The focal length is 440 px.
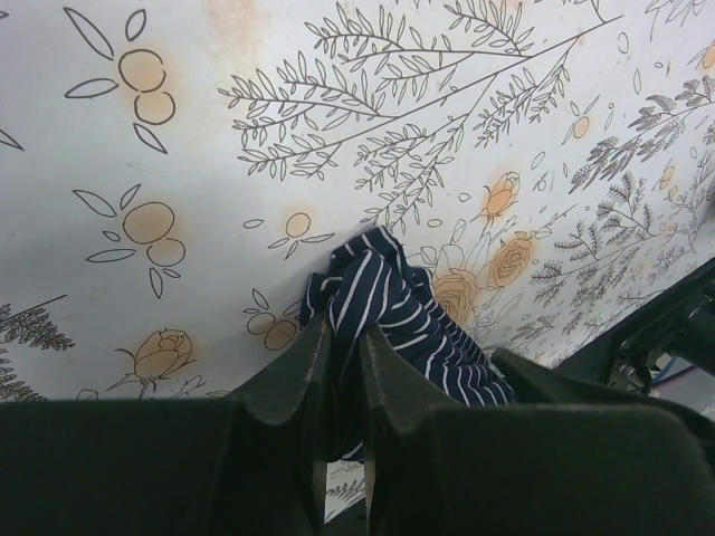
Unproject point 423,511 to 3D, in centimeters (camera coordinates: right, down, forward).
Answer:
(0.8, 2.4, 4.4)

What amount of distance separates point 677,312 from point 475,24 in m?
0.32

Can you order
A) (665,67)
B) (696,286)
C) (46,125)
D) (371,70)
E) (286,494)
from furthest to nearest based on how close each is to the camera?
(696,286) → (665,67) → (371,70) → (46,125) → (286,494)

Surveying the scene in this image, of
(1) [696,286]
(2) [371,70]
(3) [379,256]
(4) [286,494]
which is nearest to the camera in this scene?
(4) [286,494]

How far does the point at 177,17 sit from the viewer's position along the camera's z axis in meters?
0.10

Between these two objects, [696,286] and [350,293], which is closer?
[350,293]

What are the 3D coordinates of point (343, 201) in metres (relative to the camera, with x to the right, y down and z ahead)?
(-0.002, -0.023, 0.141)

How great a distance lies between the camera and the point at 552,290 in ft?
0.78

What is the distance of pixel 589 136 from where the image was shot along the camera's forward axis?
0.19 m

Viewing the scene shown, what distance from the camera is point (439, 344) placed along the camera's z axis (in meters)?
0.16

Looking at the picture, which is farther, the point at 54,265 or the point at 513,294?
the point at 513,294

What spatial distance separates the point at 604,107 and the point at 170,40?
0.575 feet

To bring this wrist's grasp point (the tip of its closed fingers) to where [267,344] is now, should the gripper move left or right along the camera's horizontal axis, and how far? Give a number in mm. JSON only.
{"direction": "left", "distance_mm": 27}

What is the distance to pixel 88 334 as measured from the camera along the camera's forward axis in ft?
0.39

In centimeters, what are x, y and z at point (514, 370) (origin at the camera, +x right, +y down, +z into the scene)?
(6.6, 3.9, 17.5)

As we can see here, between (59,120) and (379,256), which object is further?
(379,256)

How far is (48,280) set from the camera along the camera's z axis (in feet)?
0.35

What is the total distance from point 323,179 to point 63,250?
0.07 meters

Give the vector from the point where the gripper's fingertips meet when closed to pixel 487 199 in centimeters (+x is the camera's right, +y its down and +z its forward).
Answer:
(5.7, -4.7, 2.7)

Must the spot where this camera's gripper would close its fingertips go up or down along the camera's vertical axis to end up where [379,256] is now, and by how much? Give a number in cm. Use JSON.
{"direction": "up", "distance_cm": 2.3}

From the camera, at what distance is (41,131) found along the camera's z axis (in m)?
0.09

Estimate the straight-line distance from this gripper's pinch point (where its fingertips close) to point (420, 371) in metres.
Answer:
0.03

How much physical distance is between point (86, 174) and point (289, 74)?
0.06 m

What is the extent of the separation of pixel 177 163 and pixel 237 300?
0.05m

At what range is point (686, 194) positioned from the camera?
0.875 feet

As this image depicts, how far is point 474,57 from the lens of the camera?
14.0 cm

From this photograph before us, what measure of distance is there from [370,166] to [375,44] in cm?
3.5
